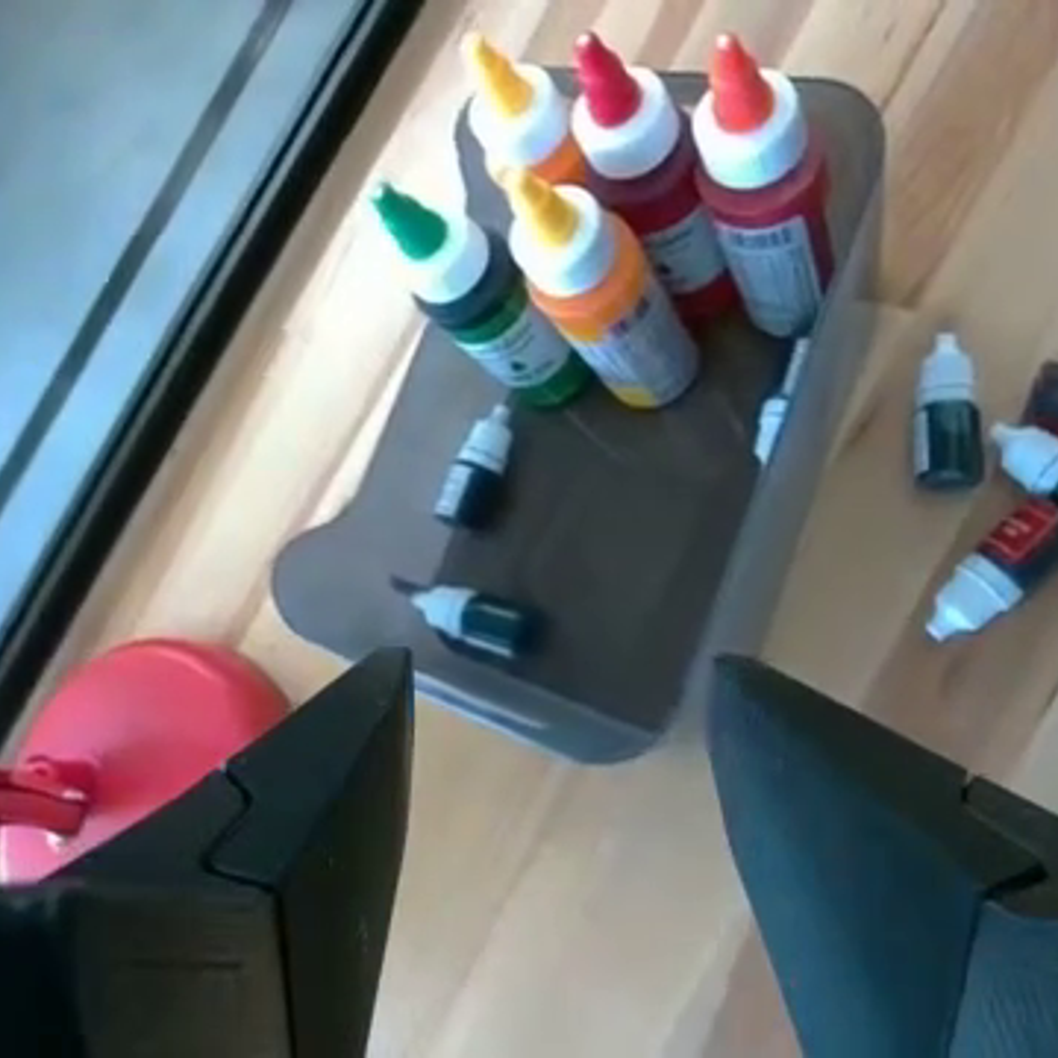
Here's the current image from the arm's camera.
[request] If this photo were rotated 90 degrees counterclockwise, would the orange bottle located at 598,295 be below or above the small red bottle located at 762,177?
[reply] Below.
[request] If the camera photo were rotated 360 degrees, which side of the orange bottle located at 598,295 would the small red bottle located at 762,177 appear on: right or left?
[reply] Right.
